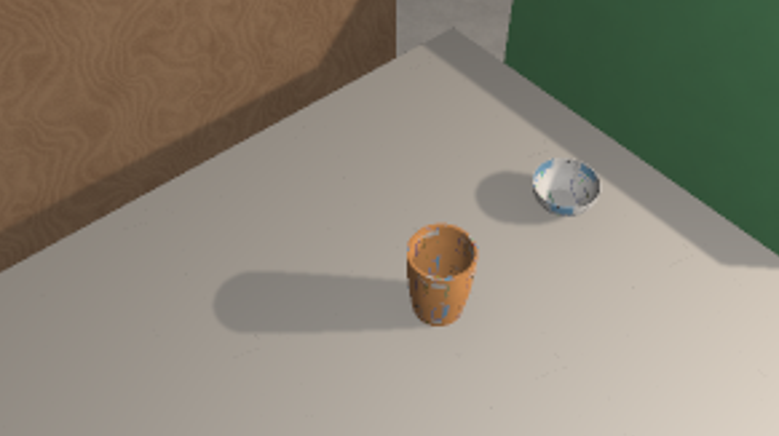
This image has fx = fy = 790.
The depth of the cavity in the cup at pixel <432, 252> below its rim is 9.3 centimeters.
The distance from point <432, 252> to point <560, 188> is 23.1 centimeters.
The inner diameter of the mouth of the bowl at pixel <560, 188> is 8.2 centimeters.
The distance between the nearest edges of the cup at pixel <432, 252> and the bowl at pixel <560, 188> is 14.8 centimeters.
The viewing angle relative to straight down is 40 deg.
